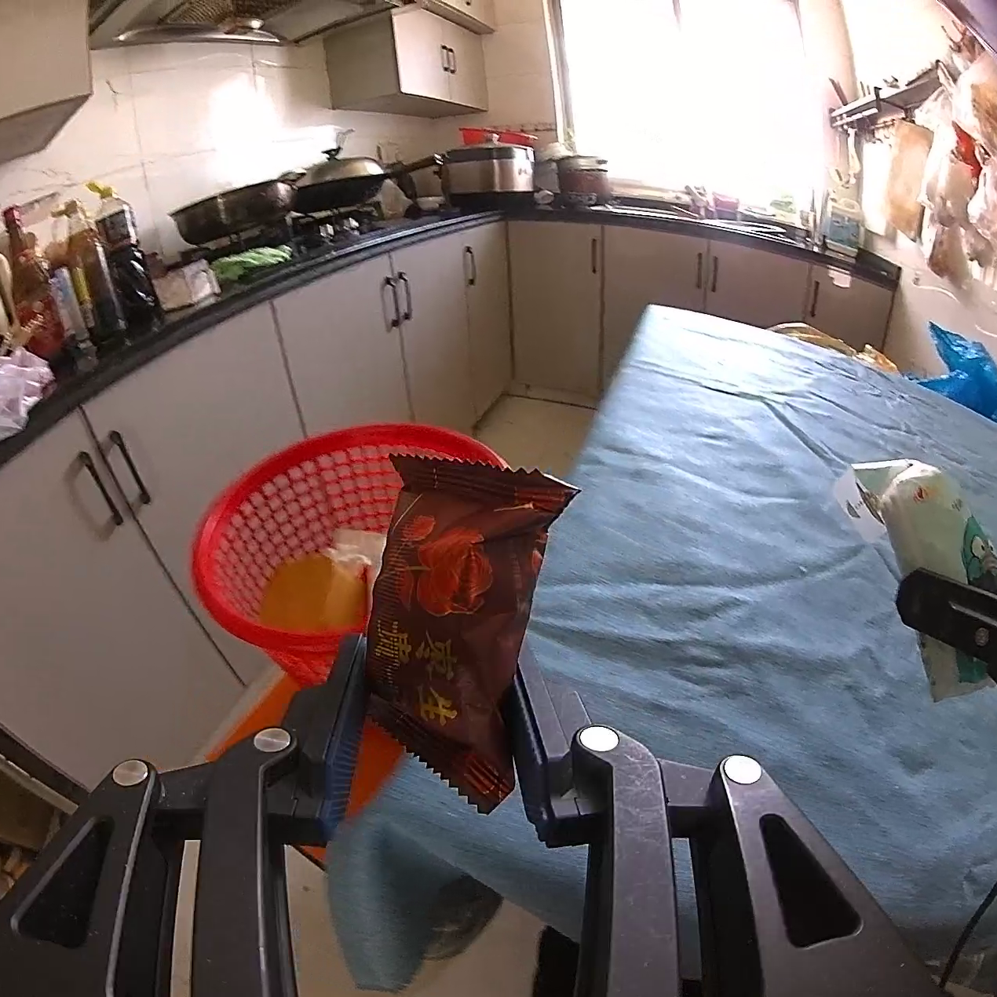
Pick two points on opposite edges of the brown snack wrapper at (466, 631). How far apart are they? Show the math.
Physical span ~ 3.3 cm
Edges: (371, 610), (520, 643)
Span in the image = sqrt((520 - 371)**2 + (643 - 610)**2) = 153 px
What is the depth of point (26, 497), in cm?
45.6
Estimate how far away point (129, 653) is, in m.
0.657
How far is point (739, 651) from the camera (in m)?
0.189
